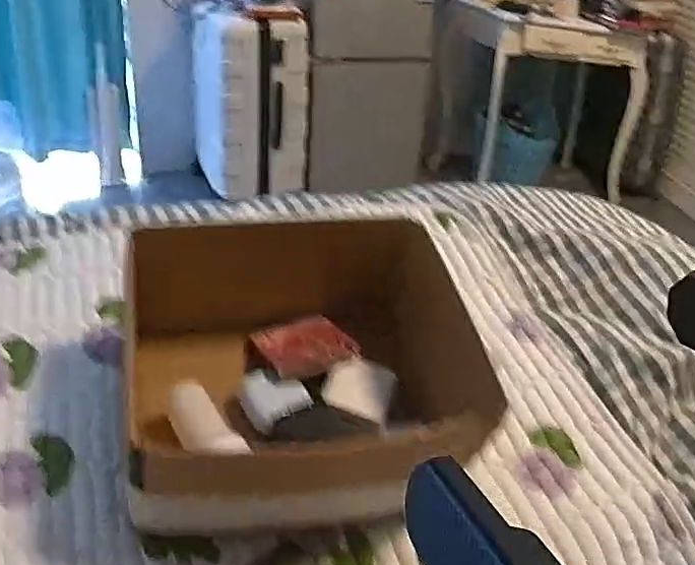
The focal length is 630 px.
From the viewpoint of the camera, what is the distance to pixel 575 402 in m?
0.496

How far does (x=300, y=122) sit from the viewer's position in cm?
186.9

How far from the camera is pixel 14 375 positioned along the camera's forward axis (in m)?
0.411

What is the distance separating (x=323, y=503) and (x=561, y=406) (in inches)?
9.42

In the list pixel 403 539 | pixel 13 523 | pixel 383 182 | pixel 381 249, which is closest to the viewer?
pixel 13 523

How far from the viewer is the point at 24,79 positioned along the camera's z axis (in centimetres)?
188.9

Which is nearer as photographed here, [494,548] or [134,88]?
[494,548]

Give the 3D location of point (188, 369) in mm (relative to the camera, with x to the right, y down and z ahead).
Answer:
(-119, 66, 460)

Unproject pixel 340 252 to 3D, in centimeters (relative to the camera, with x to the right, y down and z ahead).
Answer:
(-0.5, -2.3, 48.1)

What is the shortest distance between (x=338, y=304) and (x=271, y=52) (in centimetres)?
138.1

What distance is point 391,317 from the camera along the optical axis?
0.517 metres

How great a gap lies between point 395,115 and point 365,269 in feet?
5.257

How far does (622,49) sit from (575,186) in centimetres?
62.7

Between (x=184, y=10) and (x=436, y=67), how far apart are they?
931mm

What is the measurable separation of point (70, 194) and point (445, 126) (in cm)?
144.4

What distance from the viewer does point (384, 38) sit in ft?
6.056

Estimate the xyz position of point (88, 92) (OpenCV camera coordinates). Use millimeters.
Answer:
(-898, -692, 2034)

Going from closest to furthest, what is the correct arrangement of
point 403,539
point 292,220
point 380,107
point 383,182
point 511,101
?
point 403,539
point 292,220
point 380,107
point 383,182
point 511,101

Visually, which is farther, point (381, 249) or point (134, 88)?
point (134, 88)

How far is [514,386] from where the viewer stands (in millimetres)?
509

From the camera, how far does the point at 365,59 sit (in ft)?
6.090

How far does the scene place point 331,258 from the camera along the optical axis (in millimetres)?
484

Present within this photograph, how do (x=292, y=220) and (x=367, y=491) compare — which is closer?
(x=367, y=491)
